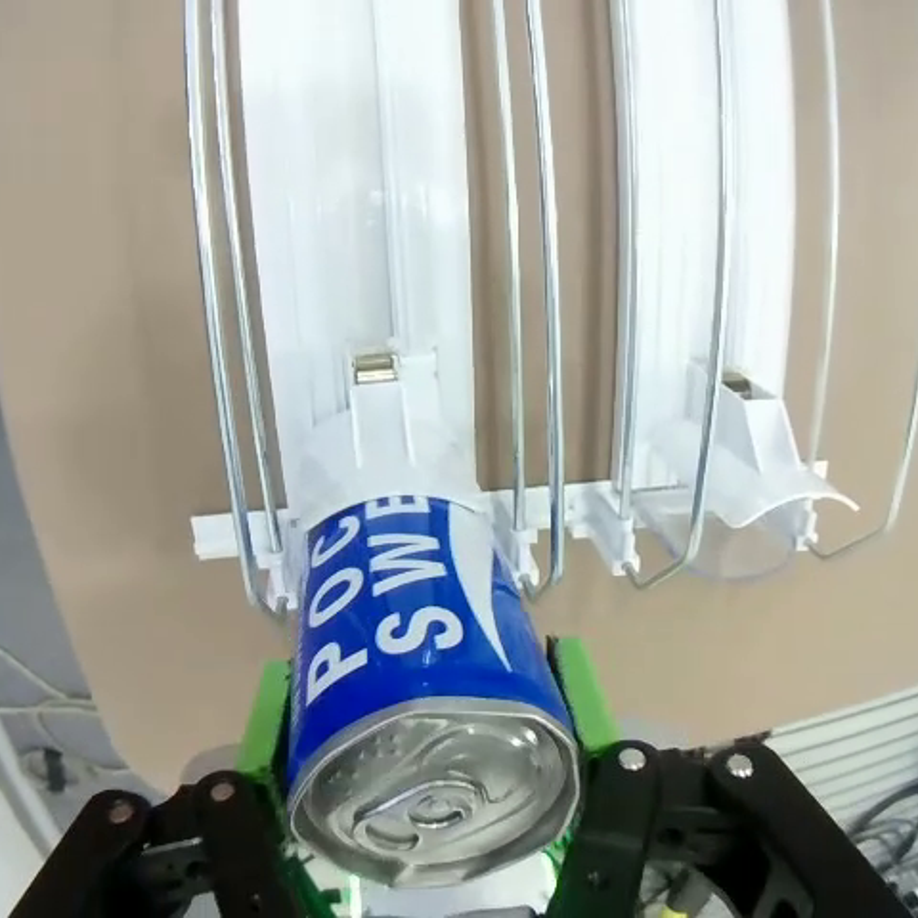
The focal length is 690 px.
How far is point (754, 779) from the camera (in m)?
0.091
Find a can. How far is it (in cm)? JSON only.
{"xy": [433, 773], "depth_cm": 10.6}
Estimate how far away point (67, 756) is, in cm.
145.9
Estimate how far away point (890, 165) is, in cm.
20.0
